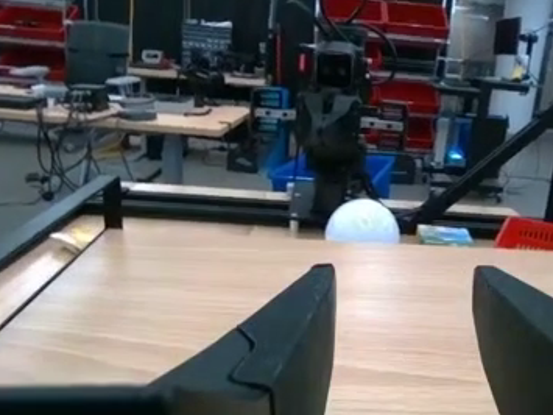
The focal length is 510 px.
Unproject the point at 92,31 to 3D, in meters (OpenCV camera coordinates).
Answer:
(-1.177, -1.146, 3.515)

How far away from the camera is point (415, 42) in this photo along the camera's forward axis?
13.328 feet

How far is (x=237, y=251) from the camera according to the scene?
1.029ft

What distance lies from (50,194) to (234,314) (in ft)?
11.357

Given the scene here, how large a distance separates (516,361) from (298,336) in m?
0.036

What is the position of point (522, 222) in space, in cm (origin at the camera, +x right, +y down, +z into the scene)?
(35.5, 2.2, 68.1)

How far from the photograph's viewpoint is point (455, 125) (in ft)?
13.361

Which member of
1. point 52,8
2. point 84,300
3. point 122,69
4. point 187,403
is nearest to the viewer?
point 187,403

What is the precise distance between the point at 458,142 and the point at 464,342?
4157 mm

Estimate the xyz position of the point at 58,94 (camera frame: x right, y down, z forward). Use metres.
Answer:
(-0.919, -0.486, 2.337)

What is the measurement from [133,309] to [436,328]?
5.70 inches

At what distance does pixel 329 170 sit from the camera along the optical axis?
0.769 meters

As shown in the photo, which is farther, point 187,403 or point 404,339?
point 404,339

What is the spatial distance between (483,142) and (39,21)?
390.0cm

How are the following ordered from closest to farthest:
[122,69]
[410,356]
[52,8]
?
[410,356] → [122,69] → [52,8]

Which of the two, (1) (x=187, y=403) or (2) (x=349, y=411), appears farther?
(2) (x=349, y=411)

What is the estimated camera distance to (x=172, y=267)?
0.293 m

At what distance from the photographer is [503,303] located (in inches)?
3.19

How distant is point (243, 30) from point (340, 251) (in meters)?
4.641

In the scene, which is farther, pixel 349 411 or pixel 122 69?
pixel 122 69

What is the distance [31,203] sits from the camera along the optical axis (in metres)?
3.274

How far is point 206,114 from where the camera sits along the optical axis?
90.91 inches

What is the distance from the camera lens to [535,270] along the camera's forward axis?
11.96 inches
